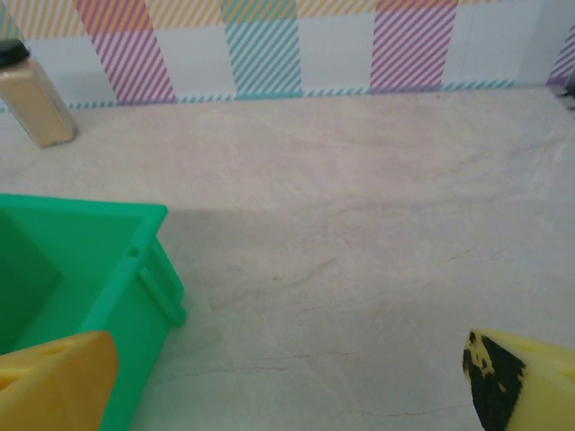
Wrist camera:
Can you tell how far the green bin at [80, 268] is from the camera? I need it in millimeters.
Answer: About 257 mm
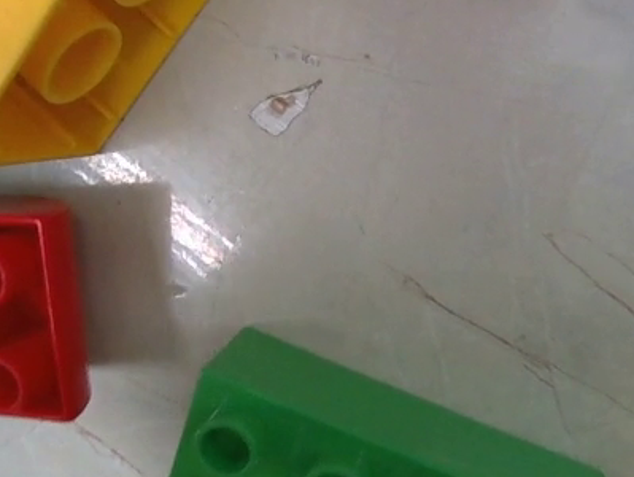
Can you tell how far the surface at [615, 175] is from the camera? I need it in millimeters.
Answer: About 87 mm
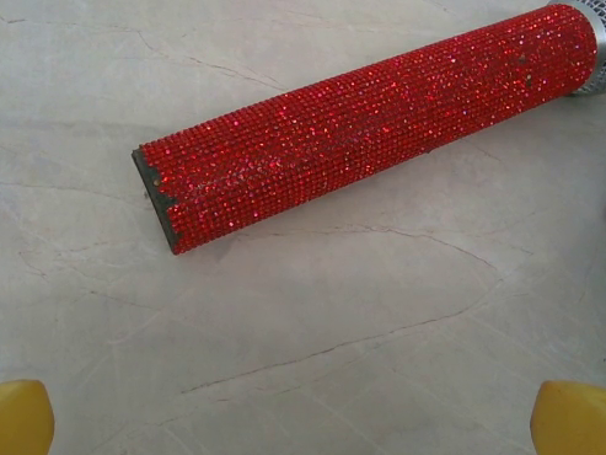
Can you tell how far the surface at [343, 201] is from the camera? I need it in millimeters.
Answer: About 192 mm
